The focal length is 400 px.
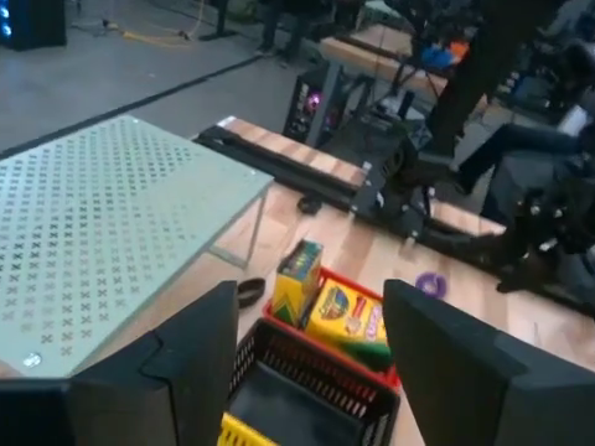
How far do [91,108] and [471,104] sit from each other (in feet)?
8.460

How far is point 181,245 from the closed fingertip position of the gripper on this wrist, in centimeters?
26.0

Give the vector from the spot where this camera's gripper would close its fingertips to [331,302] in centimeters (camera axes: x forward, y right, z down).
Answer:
(34.2, 3.3, 6.9)

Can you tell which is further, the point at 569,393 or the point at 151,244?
the point at 151,244

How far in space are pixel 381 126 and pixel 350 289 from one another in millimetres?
2965

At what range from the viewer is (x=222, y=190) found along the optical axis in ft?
1.433

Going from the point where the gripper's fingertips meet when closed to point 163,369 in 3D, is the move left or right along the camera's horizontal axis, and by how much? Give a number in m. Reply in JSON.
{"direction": "left", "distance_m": 0.025}

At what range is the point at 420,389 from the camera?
86 mm

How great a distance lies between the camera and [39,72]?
276.2 cm

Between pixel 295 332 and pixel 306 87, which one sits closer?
pixel 295 332

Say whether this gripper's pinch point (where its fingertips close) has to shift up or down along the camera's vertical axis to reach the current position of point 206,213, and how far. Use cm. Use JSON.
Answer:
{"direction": "up", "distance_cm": 2.9}

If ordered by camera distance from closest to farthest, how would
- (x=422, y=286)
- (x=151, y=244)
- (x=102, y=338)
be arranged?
(x=102, y=338) < (x=151, y=244) < (x=422, y=286)

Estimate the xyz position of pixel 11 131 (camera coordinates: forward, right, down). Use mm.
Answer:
(2097, -1552, -495)

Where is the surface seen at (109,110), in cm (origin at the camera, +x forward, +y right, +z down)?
(254.9, -122.0, -72.8)

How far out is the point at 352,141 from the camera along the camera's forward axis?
283.8 cm

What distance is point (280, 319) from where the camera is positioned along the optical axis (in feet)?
1.400

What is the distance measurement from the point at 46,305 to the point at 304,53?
14.848 ft

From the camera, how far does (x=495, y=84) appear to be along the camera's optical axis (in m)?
0.532

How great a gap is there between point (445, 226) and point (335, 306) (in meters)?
0.373

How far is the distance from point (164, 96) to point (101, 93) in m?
0.437

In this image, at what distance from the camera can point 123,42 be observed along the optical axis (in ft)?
12.011

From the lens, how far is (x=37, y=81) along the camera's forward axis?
8.699 ft

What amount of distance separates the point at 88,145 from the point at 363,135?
8.954ft

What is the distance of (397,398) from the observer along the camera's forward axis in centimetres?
37.8

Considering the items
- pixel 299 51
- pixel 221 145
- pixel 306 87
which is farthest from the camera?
pixel 299 51

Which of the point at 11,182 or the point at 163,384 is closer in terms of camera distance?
the point at 163,384

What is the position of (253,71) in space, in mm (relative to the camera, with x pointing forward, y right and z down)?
(3916, -433, -1482)
